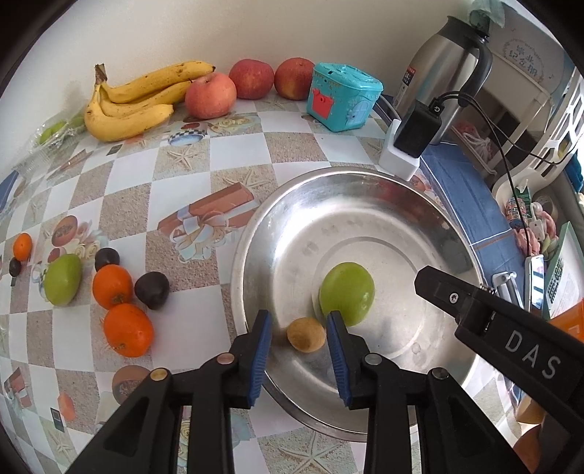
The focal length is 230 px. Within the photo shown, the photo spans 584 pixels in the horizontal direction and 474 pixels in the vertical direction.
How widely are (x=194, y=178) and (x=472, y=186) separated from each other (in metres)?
0.44

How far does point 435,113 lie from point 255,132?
0.22 metres

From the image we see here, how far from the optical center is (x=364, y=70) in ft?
1.23

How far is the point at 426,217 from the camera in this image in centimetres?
21.1

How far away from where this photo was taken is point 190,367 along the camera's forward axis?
0.434 feet

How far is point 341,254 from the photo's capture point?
197 millimetres

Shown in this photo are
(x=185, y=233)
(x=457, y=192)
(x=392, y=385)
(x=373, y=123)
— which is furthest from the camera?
(x=373, y=123)

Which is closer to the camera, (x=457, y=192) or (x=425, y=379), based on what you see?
(x=425, y=379)

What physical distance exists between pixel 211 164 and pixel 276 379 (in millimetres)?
214

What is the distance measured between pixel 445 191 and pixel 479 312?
271mm

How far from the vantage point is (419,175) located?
282mm

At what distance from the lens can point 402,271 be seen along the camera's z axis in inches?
7.78

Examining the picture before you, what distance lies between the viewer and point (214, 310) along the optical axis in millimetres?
158

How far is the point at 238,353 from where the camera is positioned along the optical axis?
0.259 ft

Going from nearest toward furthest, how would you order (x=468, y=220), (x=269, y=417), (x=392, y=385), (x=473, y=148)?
(x=392, y=385)
(x=269, y=417)
(x=468, y=220)
(x=473, y=148)

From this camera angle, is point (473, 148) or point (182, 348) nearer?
point (182, 348)

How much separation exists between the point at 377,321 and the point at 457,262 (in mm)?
115

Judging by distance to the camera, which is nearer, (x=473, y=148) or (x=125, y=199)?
(x=125, y=199)

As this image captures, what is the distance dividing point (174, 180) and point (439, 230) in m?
0.29

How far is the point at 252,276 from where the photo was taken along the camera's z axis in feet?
0.50

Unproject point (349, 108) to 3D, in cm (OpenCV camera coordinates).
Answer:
(7.3, -17.0, 25.3)

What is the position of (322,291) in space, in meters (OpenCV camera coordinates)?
(0.022, 0.039, 0.158)

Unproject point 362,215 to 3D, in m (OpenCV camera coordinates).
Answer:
(0.072, -0.023, 0.221)
